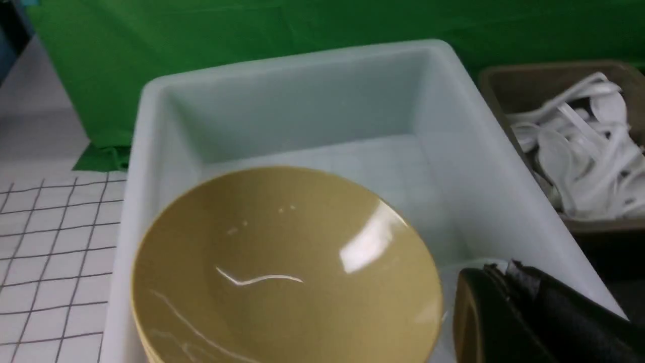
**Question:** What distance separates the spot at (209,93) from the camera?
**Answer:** 23 in.

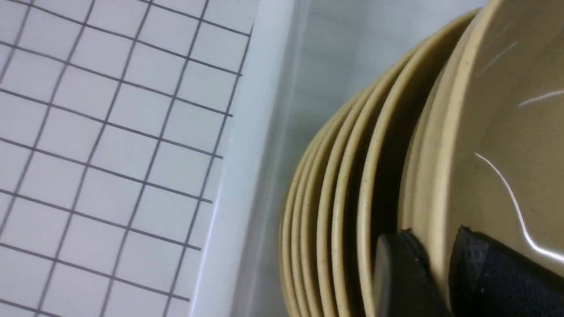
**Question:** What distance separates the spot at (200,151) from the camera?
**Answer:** 14 in.

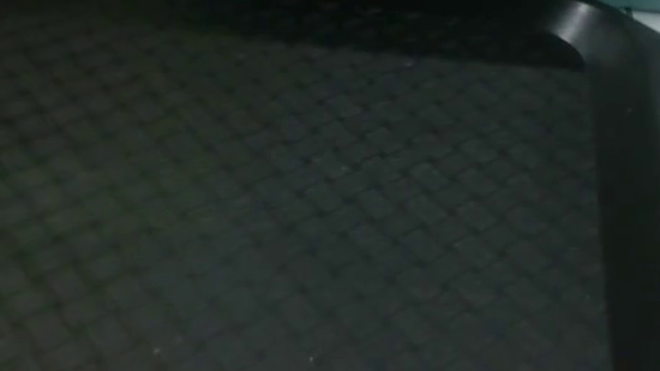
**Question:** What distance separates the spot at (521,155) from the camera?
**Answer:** 13 in.

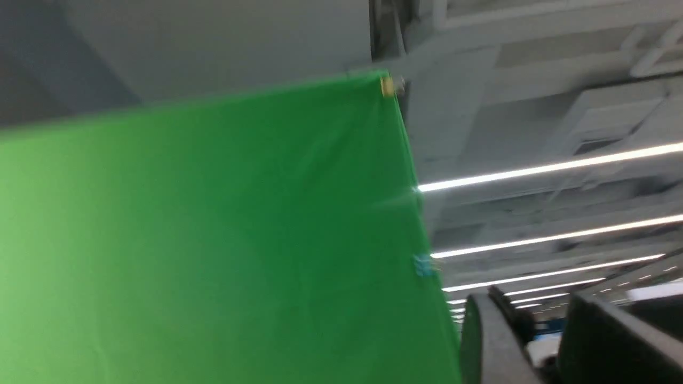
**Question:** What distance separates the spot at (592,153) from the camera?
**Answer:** 94 in.

